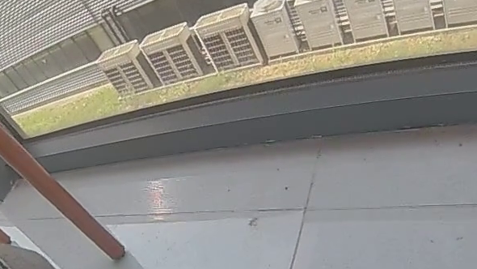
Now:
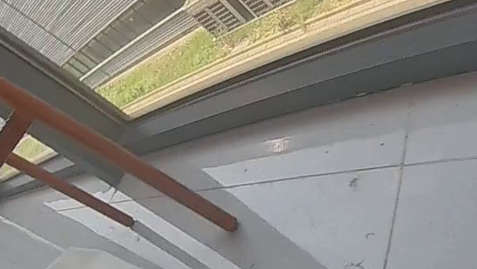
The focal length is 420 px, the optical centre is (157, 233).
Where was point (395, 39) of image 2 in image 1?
[313, 92]
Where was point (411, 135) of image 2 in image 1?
[316, 183]
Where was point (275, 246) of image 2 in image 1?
out of view
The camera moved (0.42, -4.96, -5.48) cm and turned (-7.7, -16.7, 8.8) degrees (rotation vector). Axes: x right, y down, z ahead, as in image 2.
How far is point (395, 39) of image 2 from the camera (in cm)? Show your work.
Match in image 1: (313, 92)
Lens distortion: too large to triangulate
Estimated depth ≈ 52.9 cm
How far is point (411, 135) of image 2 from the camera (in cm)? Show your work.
Match in image 1: (316, 183)
Lens distortion: too large to triangulate
Estimated depth ≈ 51.0 cm
